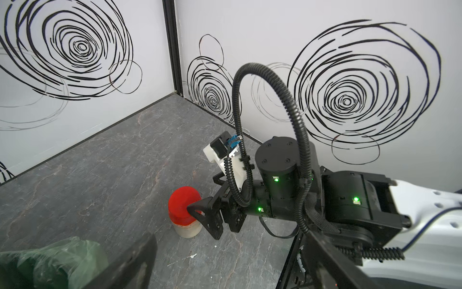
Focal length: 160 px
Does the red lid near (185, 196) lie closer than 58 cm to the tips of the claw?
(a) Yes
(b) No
(a)
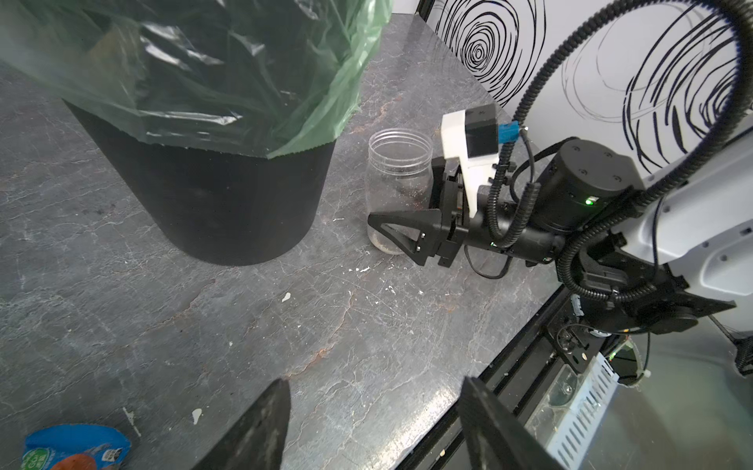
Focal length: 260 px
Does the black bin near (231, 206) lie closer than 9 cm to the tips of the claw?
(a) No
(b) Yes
(a)
